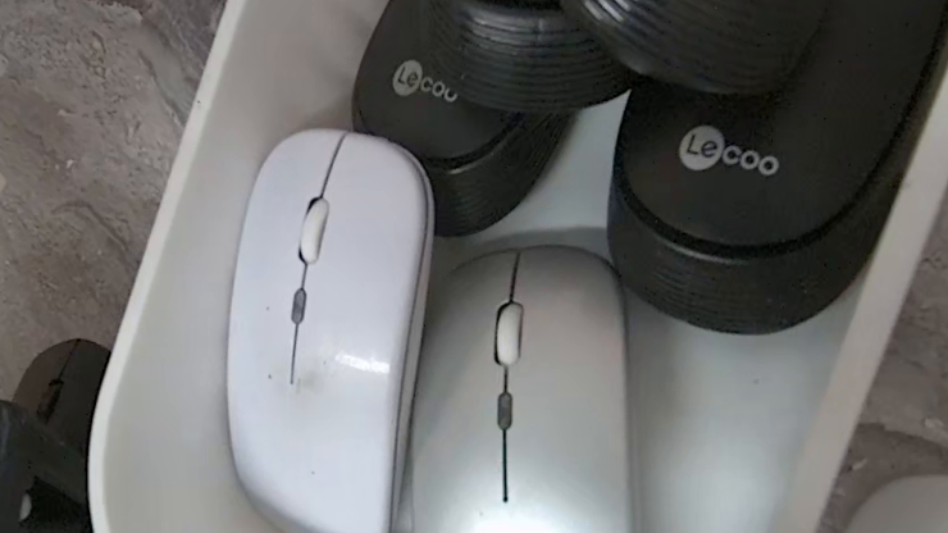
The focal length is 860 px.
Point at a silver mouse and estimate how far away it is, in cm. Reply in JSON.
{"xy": [518, 418], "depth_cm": 20.8}
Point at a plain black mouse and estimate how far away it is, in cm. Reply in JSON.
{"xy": [500, 28], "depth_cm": 19.0}
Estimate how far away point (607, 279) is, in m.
0.211
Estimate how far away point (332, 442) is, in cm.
22.8
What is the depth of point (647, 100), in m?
0.198
